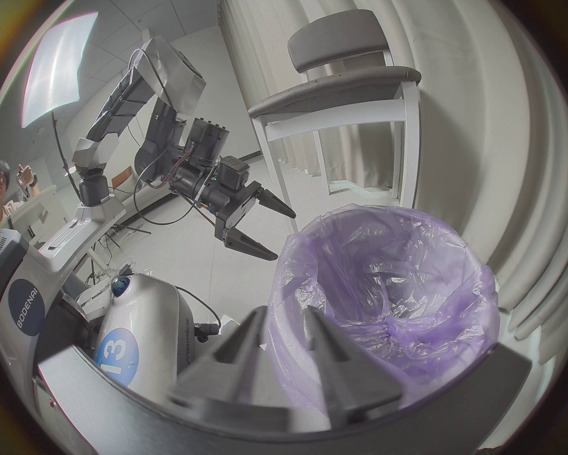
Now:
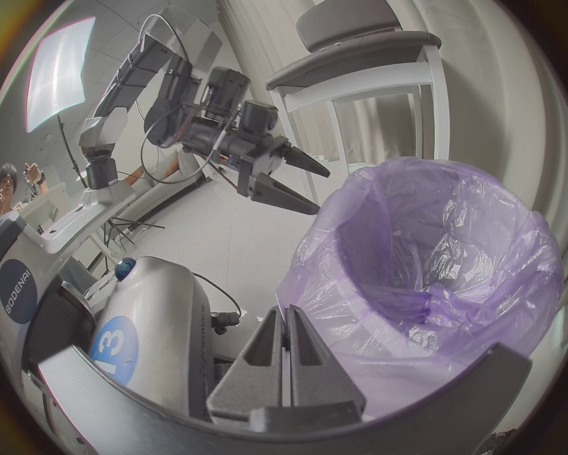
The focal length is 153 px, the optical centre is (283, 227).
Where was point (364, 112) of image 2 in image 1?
[347, 135]
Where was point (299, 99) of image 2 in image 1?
[279, 130]
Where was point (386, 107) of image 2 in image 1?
[368, 131]
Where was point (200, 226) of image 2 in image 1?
[185, 235]
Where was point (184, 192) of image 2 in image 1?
[171, 196]
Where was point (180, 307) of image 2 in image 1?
[169, 321]
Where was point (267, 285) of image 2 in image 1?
[246, 298]
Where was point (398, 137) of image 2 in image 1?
[377, 159]
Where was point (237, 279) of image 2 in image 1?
[218, 291]
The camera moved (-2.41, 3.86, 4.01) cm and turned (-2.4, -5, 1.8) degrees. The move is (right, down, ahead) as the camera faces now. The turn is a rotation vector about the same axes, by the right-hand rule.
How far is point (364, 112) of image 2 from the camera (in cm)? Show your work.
Match in image 1: (347, 135)
Lens distortion: too large to triangulate
Depth: about 53.6 cm
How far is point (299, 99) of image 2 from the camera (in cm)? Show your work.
Match in image 1: (279, 130)
Lens distortion: too large to triangulate
Depth: about 27.4 cm
